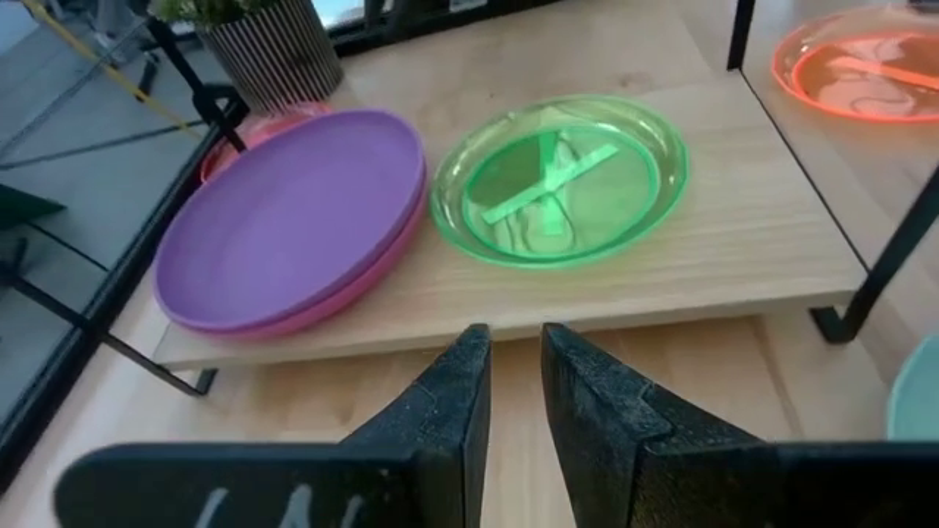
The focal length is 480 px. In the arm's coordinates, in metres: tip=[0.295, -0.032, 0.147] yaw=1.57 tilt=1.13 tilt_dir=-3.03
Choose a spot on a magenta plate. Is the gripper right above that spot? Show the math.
Magenta plate: at (316, 311)
Where the gripper would land: below the image
Error right in the image ≈ -0.119 m
Error up in the image ≈ 0.102 m
Image right, in the arm's axes = (cos(yaw), sin(yaw)) = (cos(1.57), sin(1.57)) = (0.001, 1.000)
Image up, in the arm's axes = (-sin(yaw), cos(yaw)) = (-1.000, 0.001)
Move = error right × image right + error up × image up = -0.119 × (0.001, 1.000) + 0.102 × (-1.000, 0.001) = (-0.102, -0.119) m
Goal = tip + move = (0.295, -0.032) + (-0.102, -0.119) = (0.193, -0.151) m
Length of the move = √((-0.102)² + (-0.119)²) = 0.157 m
Lined up (within 0.02 m)? 0.157 ≥ 0.02, so no
